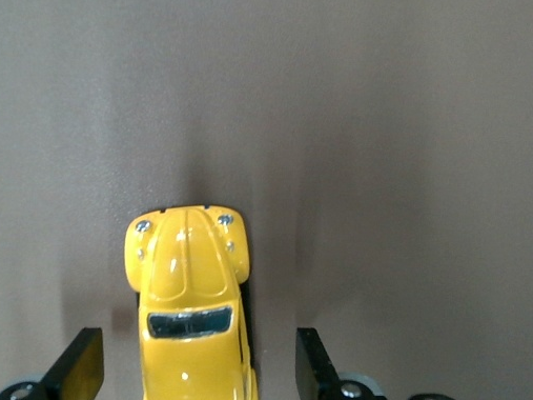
Relative to the gripper, how far over to the left or right is the yellow beetle car seen at (191, 336)?
Answer: left: 0.1 cm
Should the gripper go up or down in the onboard camera view so it's aimed squarely at the yellow beetle car seen at (191, 336)?
Answer: up
